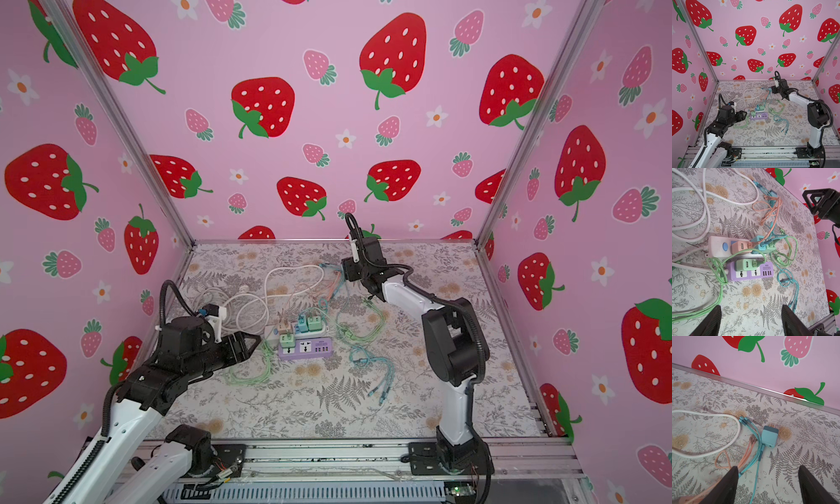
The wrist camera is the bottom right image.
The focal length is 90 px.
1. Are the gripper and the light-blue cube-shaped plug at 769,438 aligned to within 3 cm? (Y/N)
N
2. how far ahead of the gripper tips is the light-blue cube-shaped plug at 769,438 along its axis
about 13.0 cm
